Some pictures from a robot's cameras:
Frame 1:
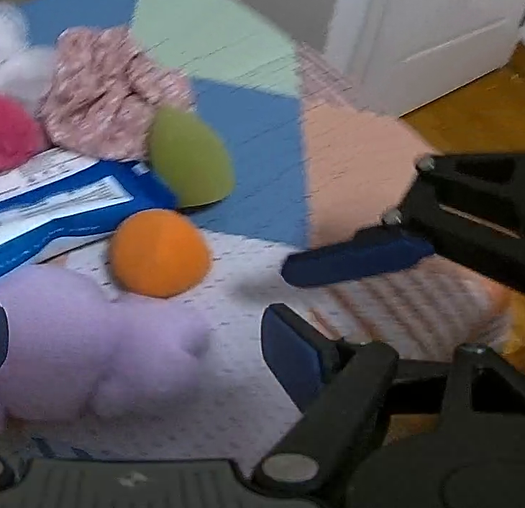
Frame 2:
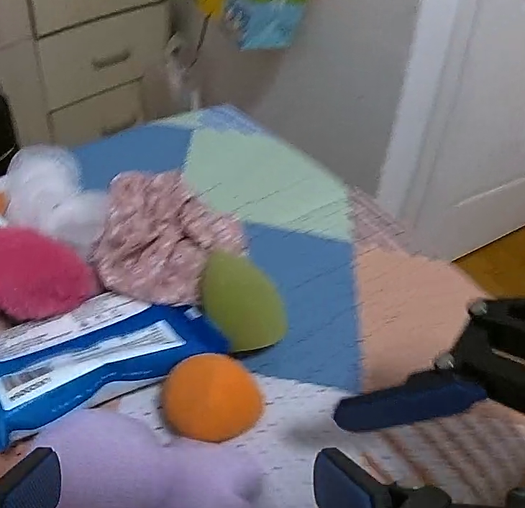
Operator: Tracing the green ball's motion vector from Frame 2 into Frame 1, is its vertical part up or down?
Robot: up
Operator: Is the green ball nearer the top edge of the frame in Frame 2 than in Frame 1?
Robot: no
